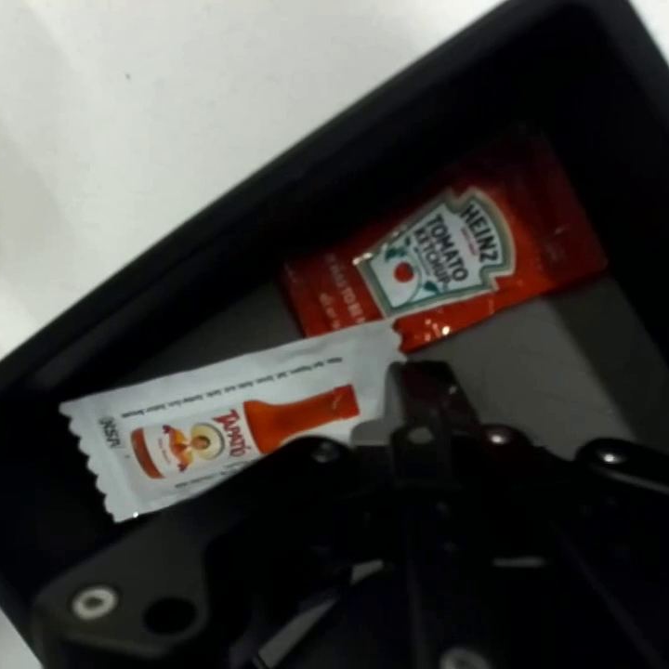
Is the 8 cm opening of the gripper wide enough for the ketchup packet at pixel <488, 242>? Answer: Yes.
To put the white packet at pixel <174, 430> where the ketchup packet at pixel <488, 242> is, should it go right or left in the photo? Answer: Right.
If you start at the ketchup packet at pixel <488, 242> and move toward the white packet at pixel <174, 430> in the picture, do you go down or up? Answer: Down.
